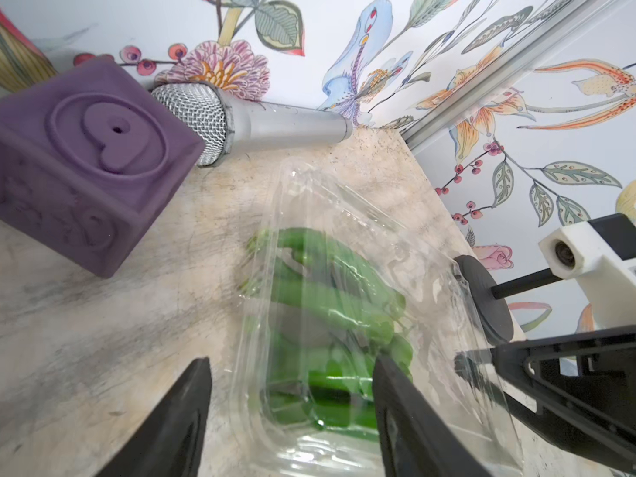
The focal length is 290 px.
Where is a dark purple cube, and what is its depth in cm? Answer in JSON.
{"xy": [87, 156], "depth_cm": 10.3}
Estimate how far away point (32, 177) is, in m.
0.098
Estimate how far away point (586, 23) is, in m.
0.417
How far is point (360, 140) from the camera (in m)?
0.403
